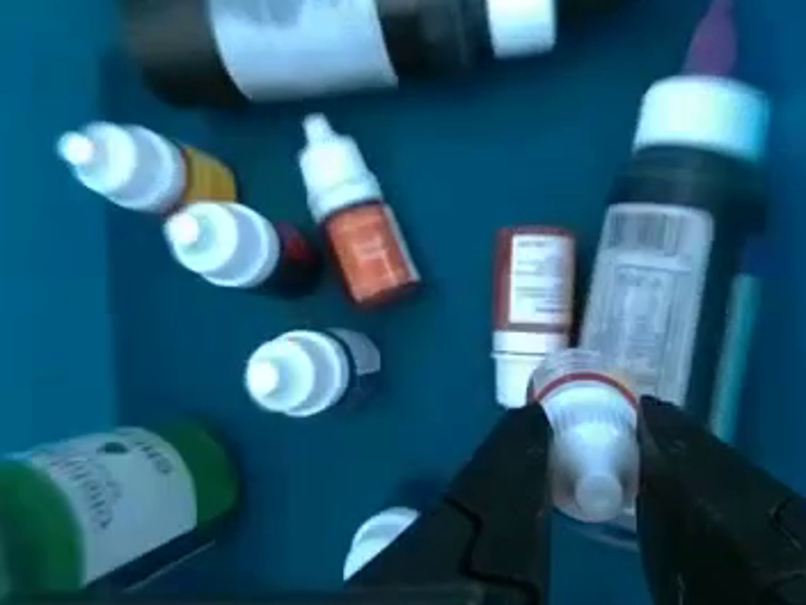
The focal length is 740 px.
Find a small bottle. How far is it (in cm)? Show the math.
Position in the image: (353, 214)
Edge pixels: (309, 118), (392, 299)
Span in the image = √((392 - 309)² + (299 - 118)²) = 199 px
True span ≈ 4.9 cm
Distance from the camera = focal length · true span / span in the image = 740 · 4.9 / 199 = 18.2 cm
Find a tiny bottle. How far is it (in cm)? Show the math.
Position in the image: (250, 253)
Edge pixels: (235, 286), (251, 210)
Span in the image = √((251 - 235)² + (286 - 210)²) = 78 px
True span ≈ 1.7 cm
Distance from the camera = focal length · true span / span in the image = 740 · 1.7 / 78 = 16.1 cm
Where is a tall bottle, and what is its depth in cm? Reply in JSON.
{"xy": [342, 10], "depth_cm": 16.1}
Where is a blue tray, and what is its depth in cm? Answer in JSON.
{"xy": [28, 331], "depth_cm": 18.7}
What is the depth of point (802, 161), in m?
0.155
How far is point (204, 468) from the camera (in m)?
0.185
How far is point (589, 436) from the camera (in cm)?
9.4
